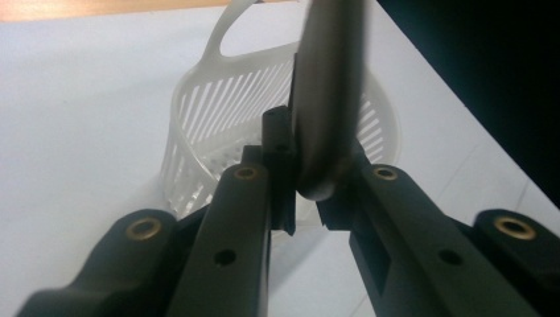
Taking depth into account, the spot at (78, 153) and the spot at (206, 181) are 11.7 cm apart.
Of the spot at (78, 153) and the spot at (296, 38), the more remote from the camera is the spot at (296, 38).
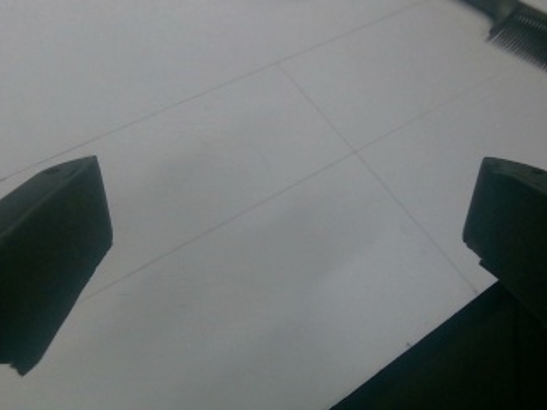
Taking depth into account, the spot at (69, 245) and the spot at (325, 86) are 22.4 cm apart.
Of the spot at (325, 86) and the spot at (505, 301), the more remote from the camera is the spot at (325, 86).
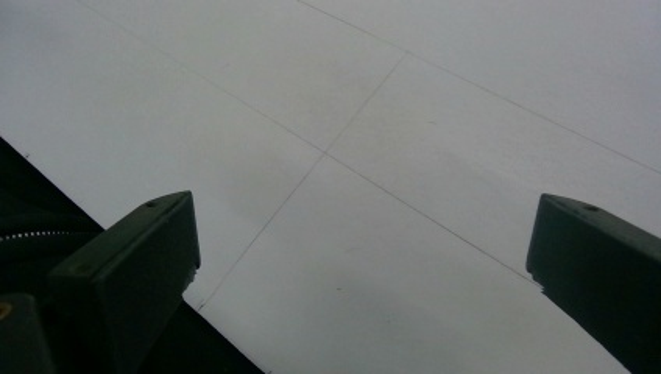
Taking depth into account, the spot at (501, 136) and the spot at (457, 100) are 3.4 cm apart.
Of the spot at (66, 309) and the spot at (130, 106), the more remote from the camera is the spot at (130, 106).
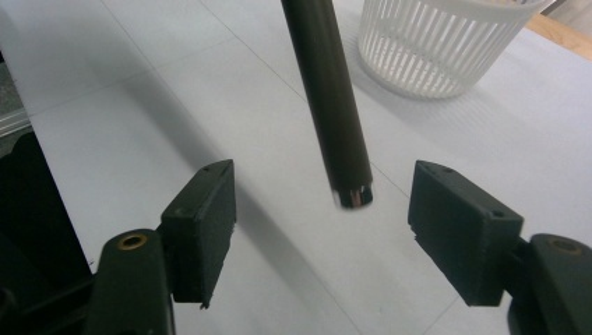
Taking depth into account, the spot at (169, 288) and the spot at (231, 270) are 13.5 cm apart.
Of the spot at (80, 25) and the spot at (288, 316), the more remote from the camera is the spot at (80, 25).
